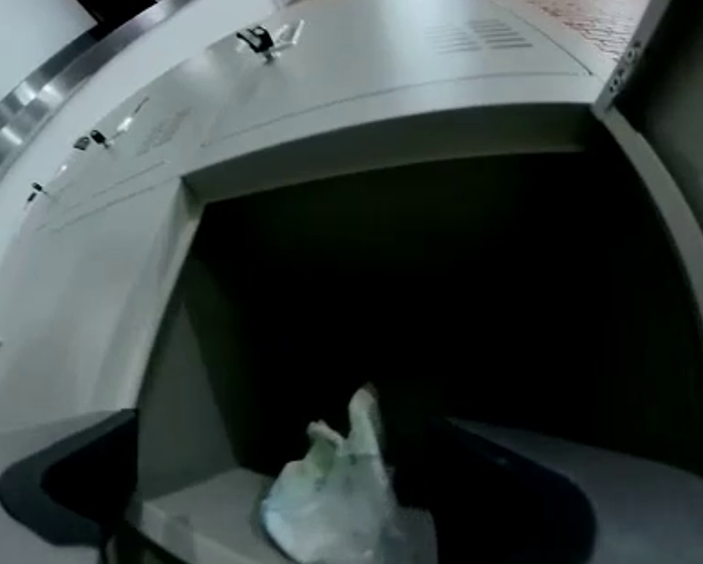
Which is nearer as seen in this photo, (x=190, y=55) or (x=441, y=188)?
(x=441, y=188)

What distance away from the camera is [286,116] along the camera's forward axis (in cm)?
15.8

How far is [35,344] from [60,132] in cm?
74.3

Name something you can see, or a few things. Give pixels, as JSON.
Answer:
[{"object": "bag", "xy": [335, 507]}]

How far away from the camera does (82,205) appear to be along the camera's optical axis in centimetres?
20.4

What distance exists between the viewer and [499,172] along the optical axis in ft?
0.470

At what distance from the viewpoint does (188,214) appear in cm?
15.8

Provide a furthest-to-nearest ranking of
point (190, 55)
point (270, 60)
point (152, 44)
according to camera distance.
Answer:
point (190, 55)
point (152, 44)
point (270, 60)

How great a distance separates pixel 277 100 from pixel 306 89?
0.022 metres

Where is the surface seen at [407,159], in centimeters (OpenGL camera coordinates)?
(3.1, 6.4, -14.1)

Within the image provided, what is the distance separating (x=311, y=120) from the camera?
14.6cm

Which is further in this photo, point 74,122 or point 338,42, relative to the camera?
point 74,122

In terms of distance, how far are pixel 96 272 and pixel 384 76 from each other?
0.762 feet

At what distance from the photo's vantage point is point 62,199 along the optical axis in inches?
9.77

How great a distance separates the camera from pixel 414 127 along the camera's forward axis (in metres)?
0.131

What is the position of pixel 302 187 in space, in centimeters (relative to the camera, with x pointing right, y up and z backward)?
(-2.8, 5.8, -15.9)

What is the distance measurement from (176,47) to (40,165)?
0.849 metres

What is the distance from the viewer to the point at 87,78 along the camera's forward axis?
45.8 centimetres
